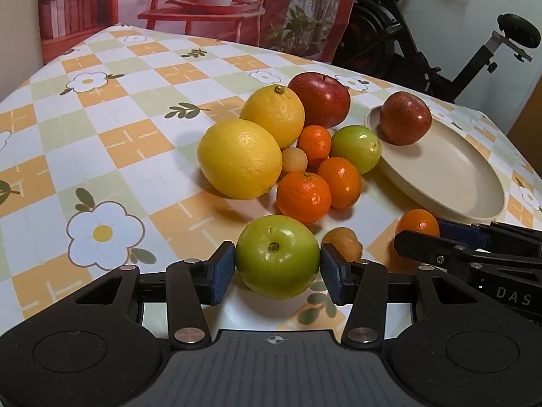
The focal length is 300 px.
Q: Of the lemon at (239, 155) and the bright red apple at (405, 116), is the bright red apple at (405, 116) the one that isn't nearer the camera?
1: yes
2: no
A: 1
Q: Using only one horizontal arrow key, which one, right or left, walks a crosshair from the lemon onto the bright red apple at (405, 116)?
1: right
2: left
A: 1
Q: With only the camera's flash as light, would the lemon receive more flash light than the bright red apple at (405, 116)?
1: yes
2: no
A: 1
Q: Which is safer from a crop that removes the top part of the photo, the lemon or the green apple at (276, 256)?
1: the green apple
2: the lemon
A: 1
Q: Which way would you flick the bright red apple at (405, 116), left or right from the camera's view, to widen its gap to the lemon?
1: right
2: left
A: 1
